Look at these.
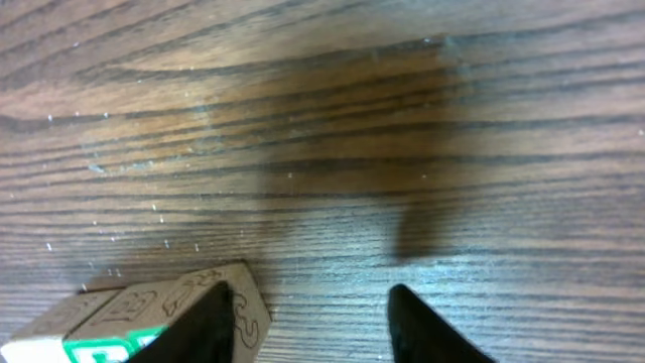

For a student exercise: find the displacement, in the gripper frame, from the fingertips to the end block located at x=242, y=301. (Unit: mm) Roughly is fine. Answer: Left by 27 mm, down by 15 mm, forward by 14 mm
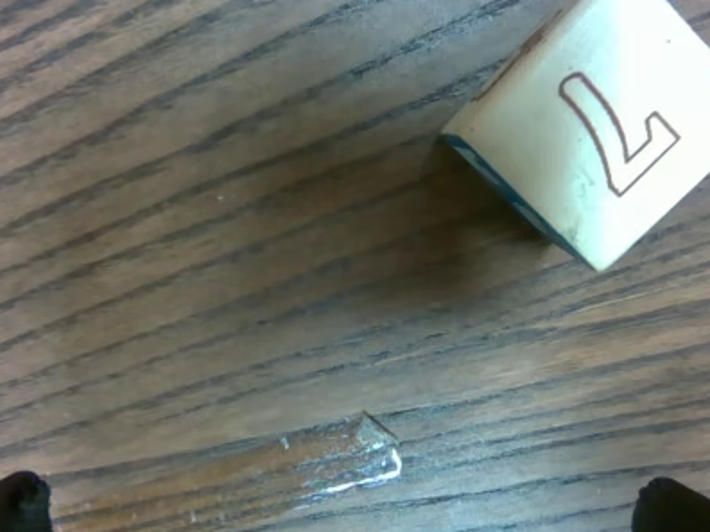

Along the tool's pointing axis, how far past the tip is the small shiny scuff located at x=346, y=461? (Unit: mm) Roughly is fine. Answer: 29 mm
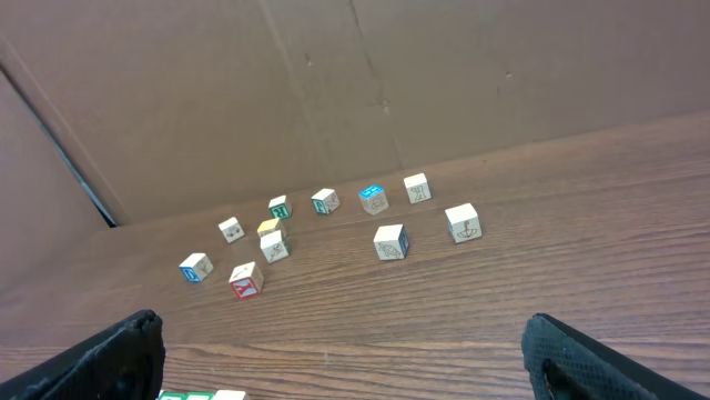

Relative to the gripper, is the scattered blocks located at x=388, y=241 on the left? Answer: No
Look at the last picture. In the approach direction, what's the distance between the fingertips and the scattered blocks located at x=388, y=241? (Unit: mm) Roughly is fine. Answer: 279 mm
